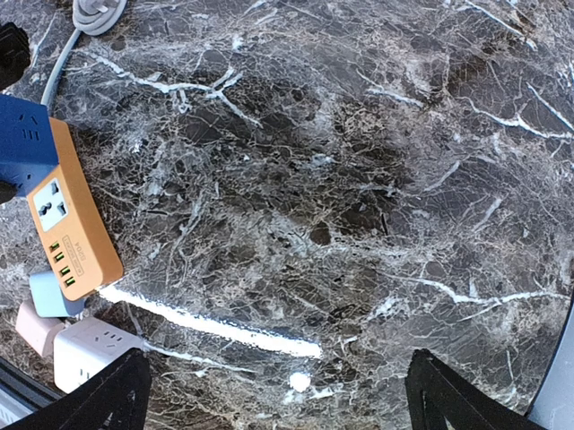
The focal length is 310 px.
- What's the distance to point (x=275, y=286) from the camera position? In m, please. Leave out the unit.
= 0.227
- Depth estimate for point (x=354, y=190), please. In m, please. Leave out the unit.
= 0.223
- Quick one: depth of point (x=402, y=272)? In m, please. Leave out the unit.
= 0.223
- Camera-to-point (x=61, y=33) range? In m, please. Leave out the unit.
= 0.230
- Would point (x=473, y=69) be more than 0.14 m from the camera in this shot? Answer yes or no.
= yes
